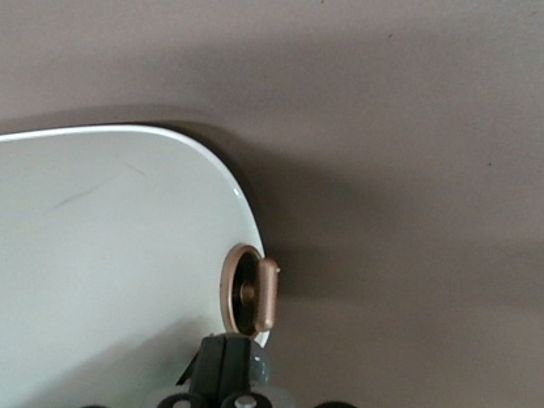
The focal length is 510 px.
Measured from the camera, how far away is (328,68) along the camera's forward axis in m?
0.200

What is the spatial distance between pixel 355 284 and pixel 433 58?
0.348 feet

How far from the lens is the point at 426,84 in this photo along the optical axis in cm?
19.1

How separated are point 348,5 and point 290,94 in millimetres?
41

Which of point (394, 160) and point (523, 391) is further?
point (523, 391)

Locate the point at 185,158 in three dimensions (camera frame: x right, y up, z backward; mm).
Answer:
(-35, 18, -202)

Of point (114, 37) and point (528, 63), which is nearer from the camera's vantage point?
point (528, 63)

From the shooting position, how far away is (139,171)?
186mm

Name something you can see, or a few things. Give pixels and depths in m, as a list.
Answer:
- button (249,290): 0.198 m

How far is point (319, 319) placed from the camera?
25.0 centimetres

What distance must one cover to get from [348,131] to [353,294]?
7.9cm

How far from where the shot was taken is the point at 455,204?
20.6 centimetres

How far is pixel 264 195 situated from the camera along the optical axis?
231mm

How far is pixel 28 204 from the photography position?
0.161 metres

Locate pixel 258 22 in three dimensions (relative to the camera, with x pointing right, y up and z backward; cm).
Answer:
(-0.5, 7.2, -20.0)

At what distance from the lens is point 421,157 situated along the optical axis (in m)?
0.203

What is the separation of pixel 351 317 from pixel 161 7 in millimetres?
165

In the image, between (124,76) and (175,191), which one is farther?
(124,76)
